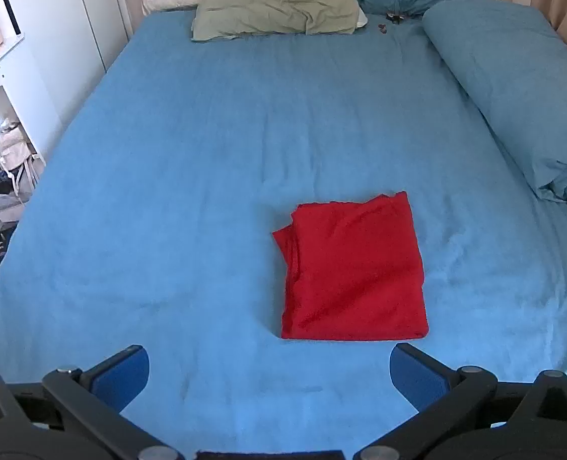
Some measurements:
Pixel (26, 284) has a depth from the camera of 614 mm.
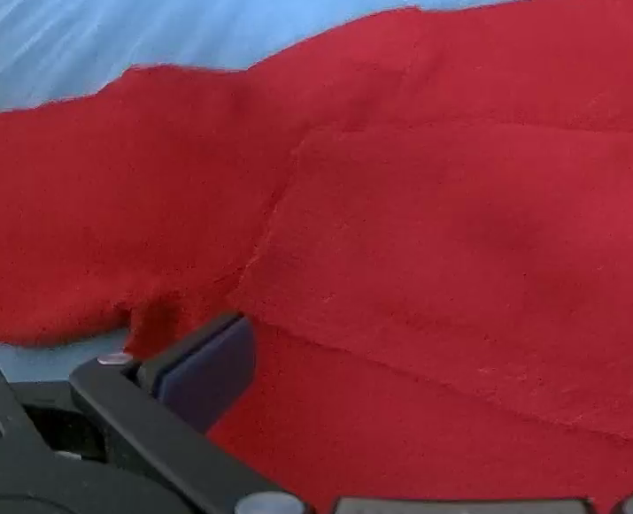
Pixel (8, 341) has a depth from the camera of 261 mm.
